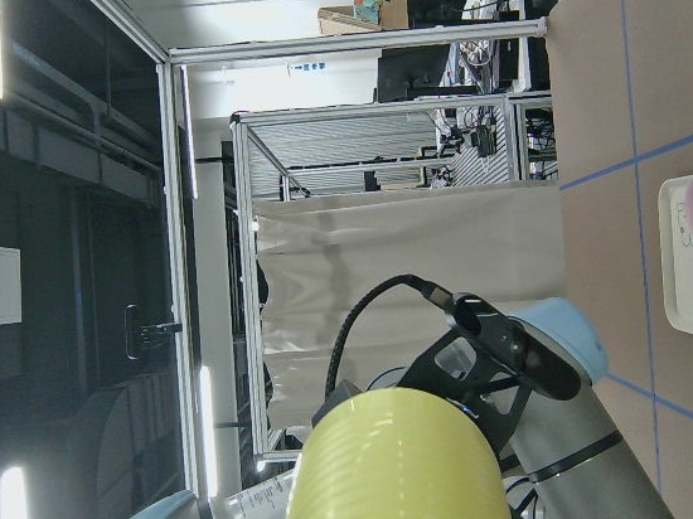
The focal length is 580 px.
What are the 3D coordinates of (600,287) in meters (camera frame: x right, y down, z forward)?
(0.511, 0.057, 1.170)

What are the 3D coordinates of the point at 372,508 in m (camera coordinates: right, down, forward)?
(0.009, 0.086, 0.203)

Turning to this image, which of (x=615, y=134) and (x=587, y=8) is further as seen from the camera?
(x=587, y=8)

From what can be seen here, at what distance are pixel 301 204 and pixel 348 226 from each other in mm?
175

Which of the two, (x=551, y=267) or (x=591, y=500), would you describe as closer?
(x=591, y=500)

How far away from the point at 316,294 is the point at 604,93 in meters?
1.168

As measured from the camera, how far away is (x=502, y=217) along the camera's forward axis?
1922 millimetres

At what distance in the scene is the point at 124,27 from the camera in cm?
116.3

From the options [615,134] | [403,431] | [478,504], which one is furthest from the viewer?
[615,134]

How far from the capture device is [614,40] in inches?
40.09

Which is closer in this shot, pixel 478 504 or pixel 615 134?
pixel 478 504

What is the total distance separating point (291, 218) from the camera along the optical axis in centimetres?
198.1

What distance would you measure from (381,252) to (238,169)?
568 mm

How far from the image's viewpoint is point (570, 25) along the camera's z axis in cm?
122.6

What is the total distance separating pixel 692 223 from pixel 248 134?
1.745 metres

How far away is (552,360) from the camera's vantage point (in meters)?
0.374

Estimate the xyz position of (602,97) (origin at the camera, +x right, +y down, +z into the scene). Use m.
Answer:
(0.480, -0.303, 1.086)

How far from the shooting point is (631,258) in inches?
40.01

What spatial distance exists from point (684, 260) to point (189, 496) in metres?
0.747

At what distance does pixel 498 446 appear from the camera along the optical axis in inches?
15.35

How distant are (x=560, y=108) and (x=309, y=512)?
1.297 meters

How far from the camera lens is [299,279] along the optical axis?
1996 millimetres

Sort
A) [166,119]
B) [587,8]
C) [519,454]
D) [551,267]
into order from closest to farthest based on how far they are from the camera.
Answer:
1. [519,454]
2. [587,8]
3. [166,119]
4. [551,267]
